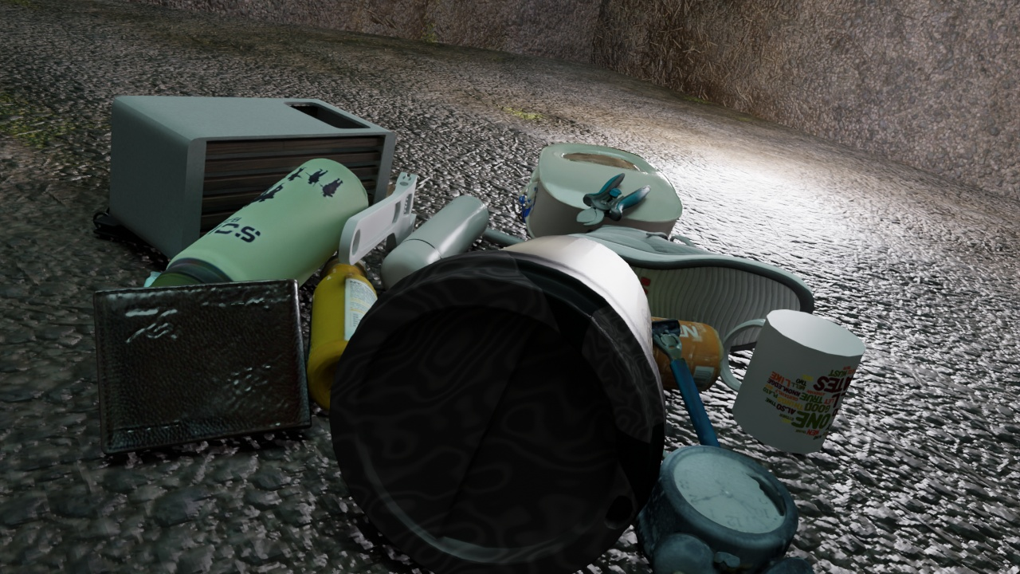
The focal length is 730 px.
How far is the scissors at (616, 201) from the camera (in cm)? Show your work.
Opposite edges: (584, 225), (647, 185)
Actual span parallel to the image plane ≈ 8.5 cm
Apparent span = √((647 − 584)² + (225 − 185)²) = 75 px
Depth = focal length × actual span / apparent span = 730 × 8.5 / 75 = 82.7 cm
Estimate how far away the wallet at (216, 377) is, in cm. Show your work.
Opposite edges: (96, 363), (305, 363)
Actual span parallel to the image plane ≈ 12.8 cm
Apparent span = 305 − 96 = 209 px
Depth = focal length × actual span / apparent span = 730 × 12.8 / 209 = 44.7 cm
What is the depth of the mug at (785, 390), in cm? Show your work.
Opposite edges: (814, 315), (758, 441)
Actual span parallel to the image plane ≈ 11.2 cm
Apparent span = √((814 − 758)² + (441 − 315)²) = 138 px
Depth = focal length × actual span / apparent span = 730 × 11.2 / 138 = 59.2 cm
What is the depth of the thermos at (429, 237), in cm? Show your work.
Opposite edges: (383, 287), (485, 204)
Actual span parallel to the image plane ≈ 13.6 cm
Apparent span = √((485 − 383)² + (287 − 204)²) = 132 px
Depth = focal length × actual span / apparent span = 730 × 13.6 / 132 = 75.2 cm
